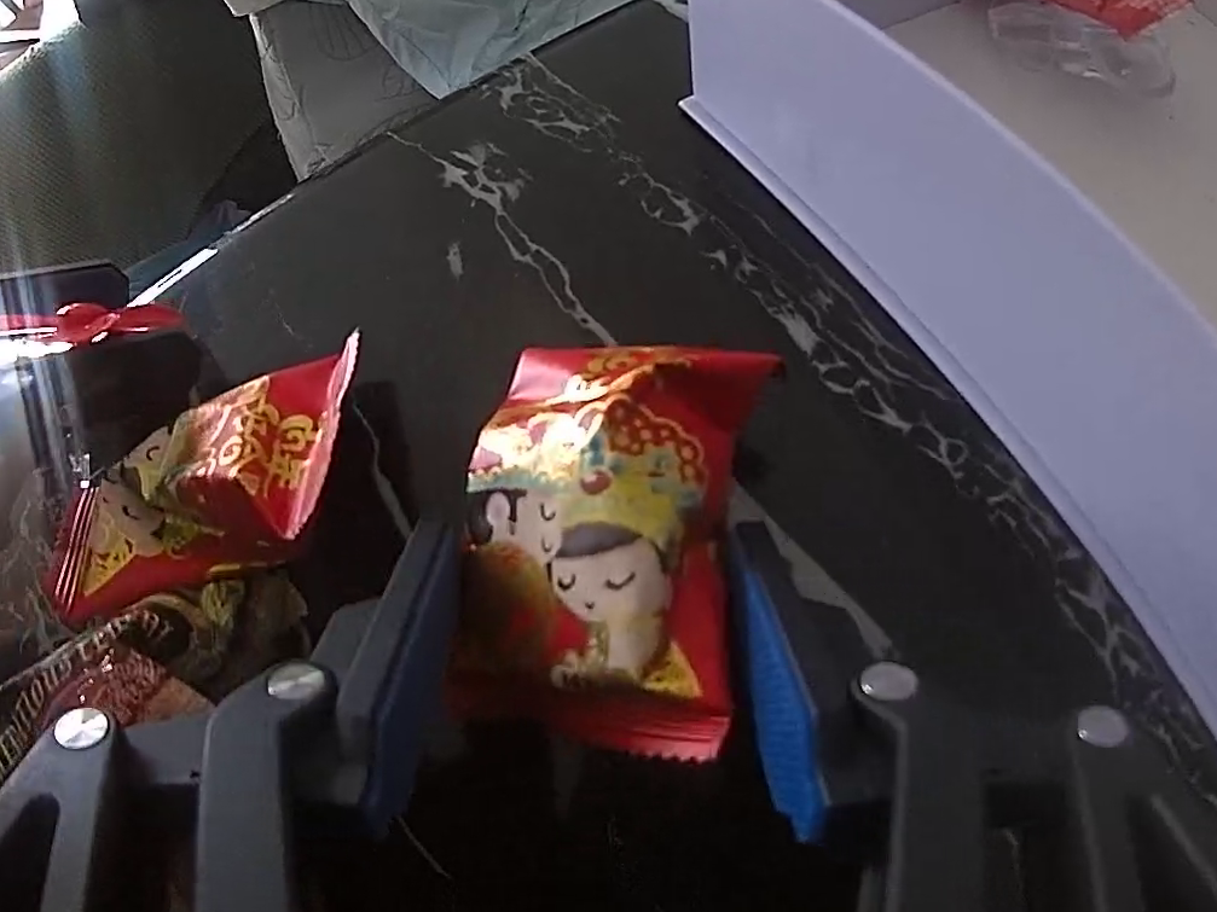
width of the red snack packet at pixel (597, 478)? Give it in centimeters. About 3.9 cm across.
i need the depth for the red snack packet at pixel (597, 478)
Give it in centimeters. The depth is 10.8 cm.
